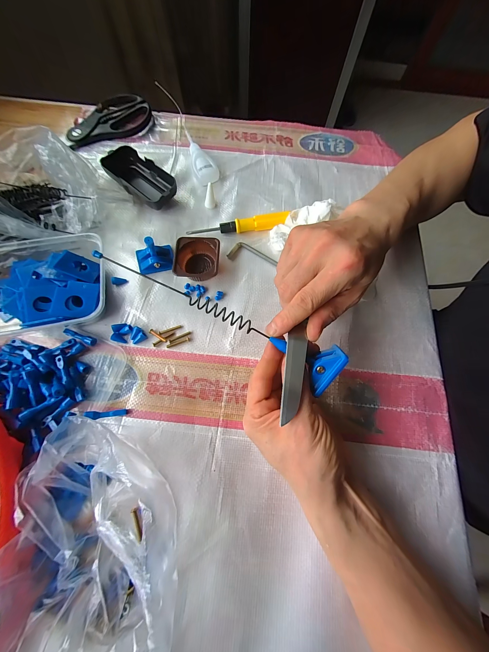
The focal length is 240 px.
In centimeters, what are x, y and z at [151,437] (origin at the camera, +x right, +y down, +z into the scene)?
(-9.5, 11.4, 24.1)

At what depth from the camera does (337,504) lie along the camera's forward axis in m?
0.18

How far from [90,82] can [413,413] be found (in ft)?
5.32

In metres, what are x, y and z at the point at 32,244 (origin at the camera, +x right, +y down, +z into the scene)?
(-0.244, -0.093, 0.270)

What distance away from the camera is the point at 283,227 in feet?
1.00

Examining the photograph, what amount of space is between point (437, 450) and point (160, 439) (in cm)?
28.2

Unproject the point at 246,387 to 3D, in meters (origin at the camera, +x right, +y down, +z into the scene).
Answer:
(0.002, 0.067, 0.257)

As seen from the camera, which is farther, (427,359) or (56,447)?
(427,359)

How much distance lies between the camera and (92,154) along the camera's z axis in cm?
36.4

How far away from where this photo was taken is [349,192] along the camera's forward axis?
0.35 m

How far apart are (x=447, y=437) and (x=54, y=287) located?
0.45 m

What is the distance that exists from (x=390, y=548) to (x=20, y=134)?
561 mm

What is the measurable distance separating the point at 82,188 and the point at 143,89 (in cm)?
126.8

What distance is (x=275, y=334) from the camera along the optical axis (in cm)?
20.7

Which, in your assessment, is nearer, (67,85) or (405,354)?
(405,354)

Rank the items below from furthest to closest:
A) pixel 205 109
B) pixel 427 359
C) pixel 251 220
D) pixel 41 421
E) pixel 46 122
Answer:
1. pixel 205 109
2. pixel 46 122
3. pixel 251 220
4. pixel 427 359
5. pixel 41 421

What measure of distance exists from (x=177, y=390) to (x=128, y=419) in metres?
0.06

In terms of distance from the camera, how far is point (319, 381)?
19.7 cm

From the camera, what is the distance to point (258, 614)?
0.20 m

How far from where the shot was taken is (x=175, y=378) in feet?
0.85

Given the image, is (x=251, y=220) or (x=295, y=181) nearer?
(x=251, y=220)

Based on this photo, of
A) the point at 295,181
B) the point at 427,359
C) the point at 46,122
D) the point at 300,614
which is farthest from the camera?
the point at 46,122

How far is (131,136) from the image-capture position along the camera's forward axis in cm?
37.8
